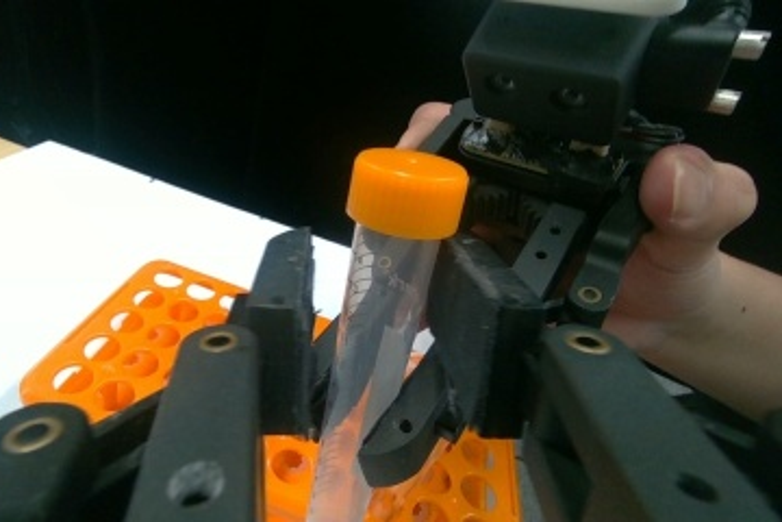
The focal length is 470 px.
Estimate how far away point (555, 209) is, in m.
0.13
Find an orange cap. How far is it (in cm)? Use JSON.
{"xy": [407, 194], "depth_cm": 8.0}
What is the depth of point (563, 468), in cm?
6.2
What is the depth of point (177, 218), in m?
0.43
